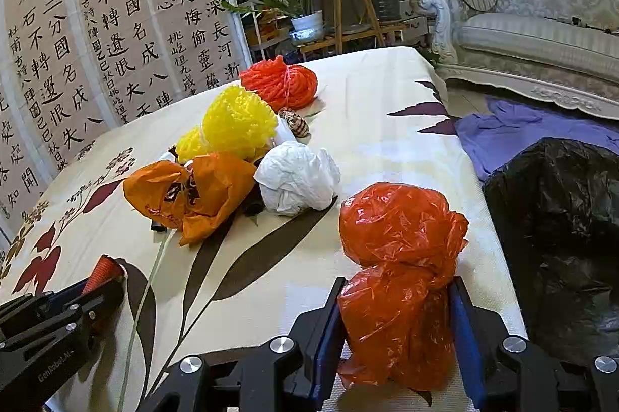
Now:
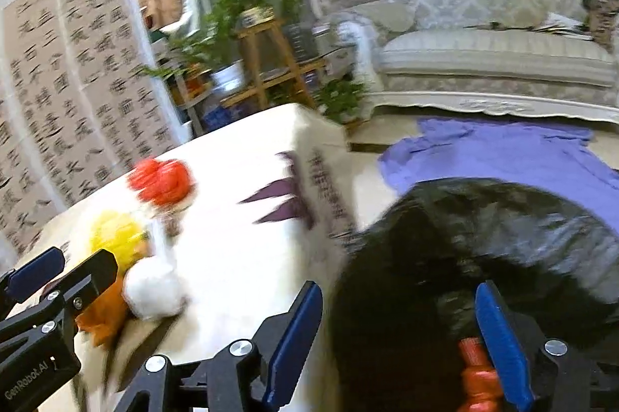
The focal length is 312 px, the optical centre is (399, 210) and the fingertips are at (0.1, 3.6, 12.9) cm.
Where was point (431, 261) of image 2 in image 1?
[537, 217]
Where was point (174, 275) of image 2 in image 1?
[332, 164]
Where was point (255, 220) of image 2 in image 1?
[417, 129]
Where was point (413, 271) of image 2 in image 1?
[528, 221]
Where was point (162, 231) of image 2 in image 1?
[289, 130]
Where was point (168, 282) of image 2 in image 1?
[325, 167]
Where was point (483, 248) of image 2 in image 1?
[596, 210]
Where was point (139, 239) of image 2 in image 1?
[275, 125]
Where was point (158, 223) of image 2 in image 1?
[283, 122]
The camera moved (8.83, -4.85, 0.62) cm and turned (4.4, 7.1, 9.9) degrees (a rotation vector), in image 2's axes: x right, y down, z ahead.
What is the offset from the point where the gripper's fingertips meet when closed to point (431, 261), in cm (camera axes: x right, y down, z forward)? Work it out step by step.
Same point in image 1: (537, 217)
Lens distortion: too large to triangulate
Depth ≈ 32.9 cm
Right of the camera = (x - centre x) * depth / focal length = (431 - 399) * 32.9 / 312 = 3.4 cm
Down from the camera = (y - centre y) * depth / focal length = (261 - 210) * 32.9 / 312 = 5.4 cm
From the fingertips = (right, down, depth) - fingertips = (3.4, 5.4, 32.9) - (0.1, 3.6, 12.9) = (3.3, 1.8, 20.0) cm
If I closed now, would that point be between the fingertips? no
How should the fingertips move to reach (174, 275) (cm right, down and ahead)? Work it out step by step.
Same point in image 1: (332, 164)
Lens distortion: too large to triangulate
Depth ≈ 16.9 cm
Right of the camera ≈ -15.5 cm
Down from the camera ≈ 4.5 cm
From the fingertips = (right, down, depth) - fingertips = (-15.5, 4.5, 16.9) - (0.1, 3.6, 12.9) = (-15.6, 0.9, 4.0) cm
If I closed now, would that point be between the fingertips? no
